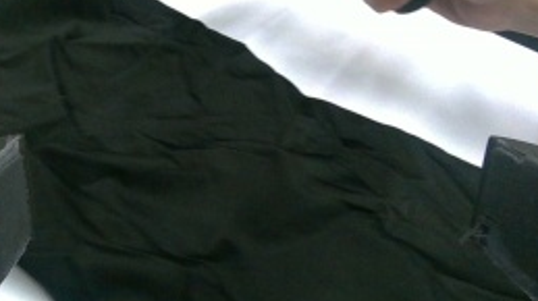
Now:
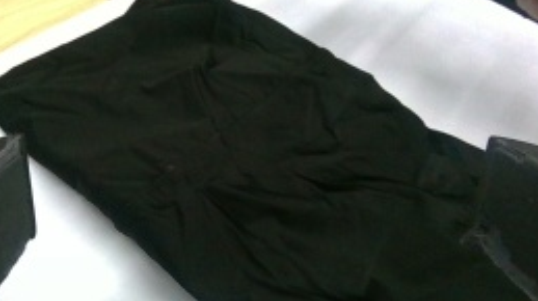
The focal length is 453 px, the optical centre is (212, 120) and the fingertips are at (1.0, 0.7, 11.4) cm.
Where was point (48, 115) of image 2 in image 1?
out of view
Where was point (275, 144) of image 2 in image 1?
[132, 110]
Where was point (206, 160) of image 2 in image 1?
[50, 126]
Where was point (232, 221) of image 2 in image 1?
[64, 181]
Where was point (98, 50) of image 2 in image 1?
out of view
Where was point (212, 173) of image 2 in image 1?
[49, 135]
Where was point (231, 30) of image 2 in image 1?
[100, 4]
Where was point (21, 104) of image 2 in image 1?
out of view
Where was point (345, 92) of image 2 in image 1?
[215, 60]
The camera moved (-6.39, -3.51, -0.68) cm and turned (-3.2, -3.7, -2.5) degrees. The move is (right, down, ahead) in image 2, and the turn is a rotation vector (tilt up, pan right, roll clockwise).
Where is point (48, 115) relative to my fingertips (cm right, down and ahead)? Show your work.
Match in image 1: out of view, so can't triangulate
Depth ≈ 24.6 cm
Right of the camera = (x − centre x) × depth ÷ focal length = (48 − 212) × 24.6 ÷ 453 = -8.9 cm
Down from the camera = (y − centre y) × depth ÷ focal length = (115 − 120) × 24.6 ÷ 453 = -0.3 cm
Offset = (right, down, depth) − fingertips = (-8.9, -0.3, 24.6) − (1.0, 0.7, 11.4) = (-9.9, -1.0, 13.2) cm
If I closed now, would that point be between the fingertips? no
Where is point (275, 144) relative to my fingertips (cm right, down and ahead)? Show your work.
Match in image 1: (132, 110)
Lens distortion: small
With the camera's turn undone = (132, 110) rotated by (3.2, 3.7, 2.5) degrees = (163, 82)
Disparity in x = 163 − 275 = -112 px
Pixels from centre = 163 − 212 = -49 px
Depth = (focal length × move right − pixels from centre × move ahead) ÷ disparity = (453 × (-6.39) − (-49) × (-0.68)) ÷ (-112) = (-2894.67 − 33.32) ÷ (-112) = -2927.99 ÷ (-112) = 26.1 cm
Right of the camera = (x − centre x) × depth ÷ focal length = (275 − 212) × 26.1 ÷ 453 = 3.6 cm
Down from the camera = (y − centre y) × depth ÷ focal length = (144 − 120) × 26.1 ÷ 453 = 1.4 cm
Offset = (right, down, depth) − fingertips = (3.6, 1.4, 26.1) − (1.0, 0.7, 11.4) = (2.6, 0.7, 14.7) cm
If I closed now, would that point be between the fingertips? no
